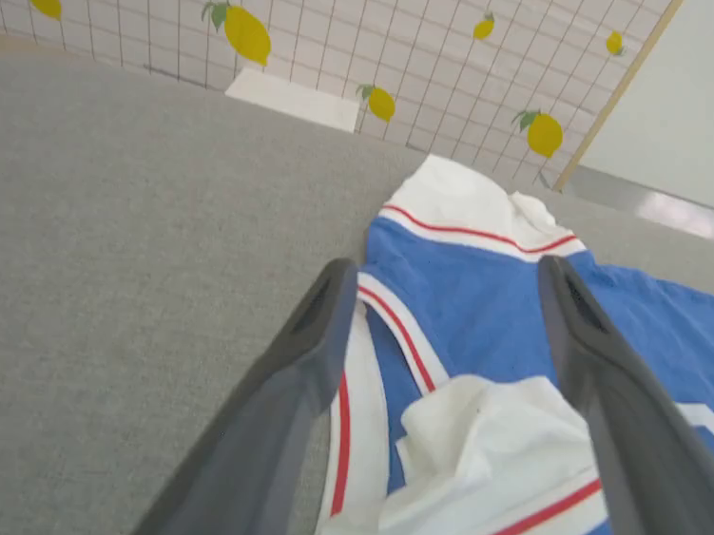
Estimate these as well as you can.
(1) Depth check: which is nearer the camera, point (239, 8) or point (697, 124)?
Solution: The closer one is point (239, 8).
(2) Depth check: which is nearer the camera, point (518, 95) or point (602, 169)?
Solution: The closer one is point (518, 95).
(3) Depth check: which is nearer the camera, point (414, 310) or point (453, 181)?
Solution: The closer one is point (414, 310).
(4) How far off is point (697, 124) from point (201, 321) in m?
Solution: Looks like 1.249 m.
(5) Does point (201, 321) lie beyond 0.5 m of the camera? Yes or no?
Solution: no
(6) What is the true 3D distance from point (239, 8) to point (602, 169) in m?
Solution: About 0.924 m apart.
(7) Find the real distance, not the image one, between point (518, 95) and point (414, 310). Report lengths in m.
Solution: That's roughly 0.731 m.
